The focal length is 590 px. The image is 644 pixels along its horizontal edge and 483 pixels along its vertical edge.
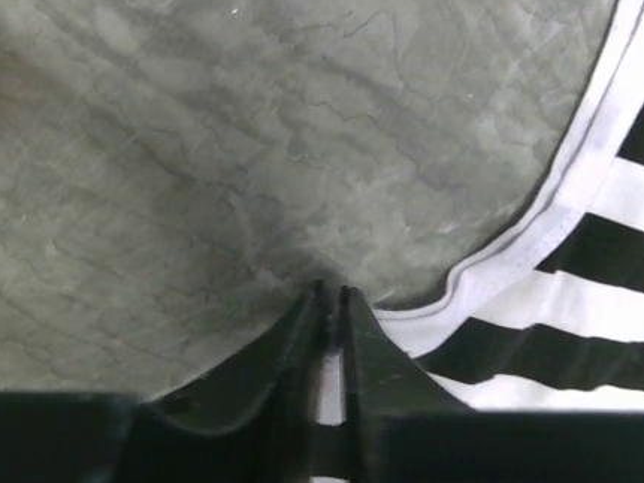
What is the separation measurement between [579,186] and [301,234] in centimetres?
8.6

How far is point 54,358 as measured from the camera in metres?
0.135

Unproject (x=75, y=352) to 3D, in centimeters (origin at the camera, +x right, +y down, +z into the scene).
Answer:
(-5.6, 2.5, 13.6)

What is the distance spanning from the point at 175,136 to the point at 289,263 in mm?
42

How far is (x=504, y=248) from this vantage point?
6.63 inches

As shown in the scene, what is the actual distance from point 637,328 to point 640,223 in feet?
0.136

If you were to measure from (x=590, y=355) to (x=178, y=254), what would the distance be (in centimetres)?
14.5

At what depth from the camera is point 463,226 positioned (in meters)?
0.162

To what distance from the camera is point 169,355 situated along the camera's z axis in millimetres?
145

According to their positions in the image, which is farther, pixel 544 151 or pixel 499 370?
pixel 499 370

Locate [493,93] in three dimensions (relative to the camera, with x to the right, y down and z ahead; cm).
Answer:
(4.5, -3.9, 15.0)

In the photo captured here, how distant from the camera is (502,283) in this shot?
17.3 cm

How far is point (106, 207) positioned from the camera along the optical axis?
0.416ft

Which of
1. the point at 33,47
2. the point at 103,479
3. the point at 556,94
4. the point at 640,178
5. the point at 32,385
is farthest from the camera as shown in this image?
the point at 640,178

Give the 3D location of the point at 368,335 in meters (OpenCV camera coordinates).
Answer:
(0.009, 0.017, 0.108)

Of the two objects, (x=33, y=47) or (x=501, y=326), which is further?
(x=501, y=326)

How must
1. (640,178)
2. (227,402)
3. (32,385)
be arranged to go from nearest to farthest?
(227,402) < (32,385) < (640,178)

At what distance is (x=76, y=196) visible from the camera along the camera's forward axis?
12.4 cm

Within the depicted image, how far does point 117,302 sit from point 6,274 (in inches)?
0.91

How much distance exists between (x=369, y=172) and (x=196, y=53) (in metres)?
0.050

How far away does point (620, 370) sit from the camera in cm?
20.6

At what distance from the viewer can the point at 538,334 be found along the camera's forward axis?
0.612 feet

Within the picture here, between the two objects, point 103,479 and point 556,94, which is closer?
point 103,479
